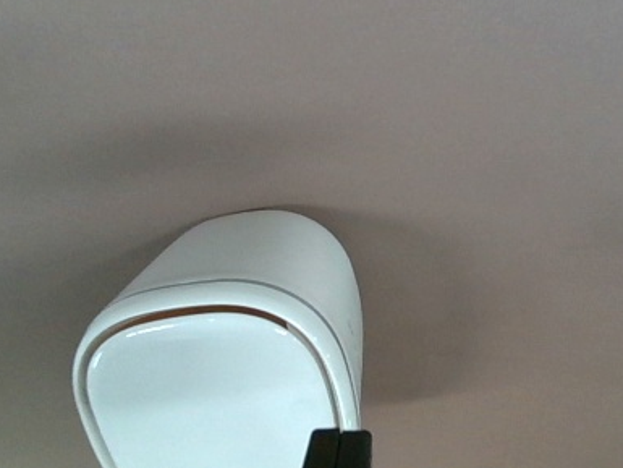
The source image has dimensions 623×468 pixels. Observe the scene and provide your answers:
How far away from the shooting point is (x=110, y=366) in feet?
0.947

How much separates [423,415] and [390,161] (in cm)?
19.0

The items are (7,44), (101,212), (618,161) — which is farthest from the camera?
(101,212)

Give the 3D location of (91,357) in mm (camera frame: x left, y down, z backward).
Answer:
(97, 55, -291)

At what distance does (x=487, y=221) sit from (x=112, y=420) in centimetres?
23.8

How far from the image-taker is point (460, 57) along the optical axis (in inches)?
13.77

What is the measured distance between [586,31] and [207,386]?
0.275 metres

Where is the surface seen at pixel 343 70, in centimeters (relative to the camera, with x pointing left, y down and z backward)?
(-1.9, -9.5, -36.1)

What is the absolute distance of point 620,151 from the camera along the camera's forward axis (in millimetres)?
356

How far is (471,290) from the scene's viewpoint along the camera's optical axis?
0.402m

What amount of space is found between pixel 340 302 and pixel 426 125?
0.392ft

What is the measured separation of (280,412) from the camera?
0.290 meters

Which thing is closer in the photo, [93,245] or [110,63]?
[110,63]

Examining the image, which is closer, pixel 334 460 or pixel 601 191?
pixel 334 460

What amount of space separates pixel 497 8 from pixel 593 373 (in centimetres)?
25.3

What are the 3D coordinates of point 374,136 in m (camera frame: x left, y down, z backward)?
(-0.038, -0.058, -0.373)

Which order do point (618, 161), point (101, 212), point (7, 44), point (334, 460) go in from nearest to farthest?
point (334, 460) → point (618, 161) → point (7, 44) → point (101, 212)

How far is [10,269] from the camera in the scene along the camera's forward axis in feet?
1.440

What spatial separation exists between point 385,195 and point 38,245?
230 millimetres

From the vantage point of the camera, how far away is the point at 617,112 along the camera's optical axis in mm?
348

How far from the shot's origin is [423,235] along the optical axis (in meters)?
0.392

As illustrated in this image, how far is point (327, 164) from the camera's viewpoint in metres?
0.383
